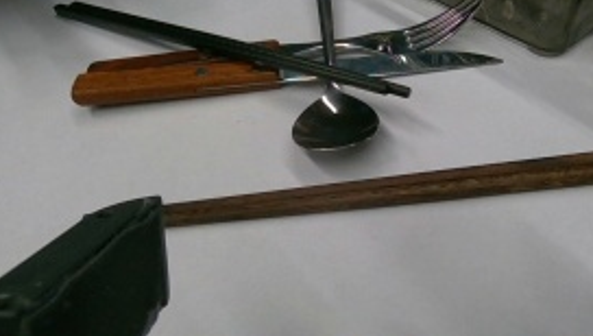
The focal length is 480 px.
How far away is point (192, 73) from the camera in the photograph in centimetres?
23.0

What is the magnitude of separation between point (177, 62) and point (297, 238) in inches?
4.78

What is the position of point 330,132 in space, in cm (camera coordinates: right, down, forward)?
(1.3, -1.4, 18.5)

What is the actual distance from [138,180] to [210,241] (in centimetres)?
4.9

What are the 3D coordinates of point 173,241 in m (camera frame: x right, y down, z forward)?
(-0.045, 0.027, 0.179)

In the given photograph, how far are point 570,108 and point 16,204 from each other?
0.236 meters

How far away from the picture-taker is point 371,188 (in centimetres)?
17.6

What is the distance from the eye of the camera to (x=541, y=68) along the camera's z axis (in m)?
0.213

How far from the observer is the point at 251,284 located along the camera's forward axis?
161 millimetres

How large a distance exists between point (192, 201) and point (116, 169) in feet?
0.152

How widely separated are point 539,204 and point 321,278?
0.083 meters

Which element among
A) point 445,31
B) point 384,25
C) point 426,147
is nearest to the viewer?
point 426,147

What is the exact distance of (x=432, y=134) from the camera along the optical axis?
19.5cm

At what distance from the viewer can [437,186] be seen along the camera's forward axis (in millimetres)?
172

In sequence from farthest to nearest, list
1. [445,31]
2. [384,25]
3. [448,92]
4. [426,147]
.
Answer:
[384,25], [445,31], [448,92], [426,147]

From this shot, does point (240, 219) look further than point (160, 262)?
Yes

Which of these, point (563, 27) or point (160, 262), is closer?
point (160, 262)

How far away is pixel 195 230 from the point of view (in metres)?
0.181

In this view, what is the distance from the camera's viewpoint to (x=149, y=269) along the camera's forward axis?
7.8 centimetres

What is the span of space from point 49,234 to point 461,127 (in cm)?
17.0

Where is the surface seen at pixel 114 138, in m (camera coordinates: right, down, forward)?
(-0.083, -0.013, 0.226)

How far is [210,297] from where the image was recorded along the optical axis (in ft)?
0.524

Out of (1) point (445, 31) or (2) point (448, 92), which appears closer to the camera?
(2) point (448, 92)
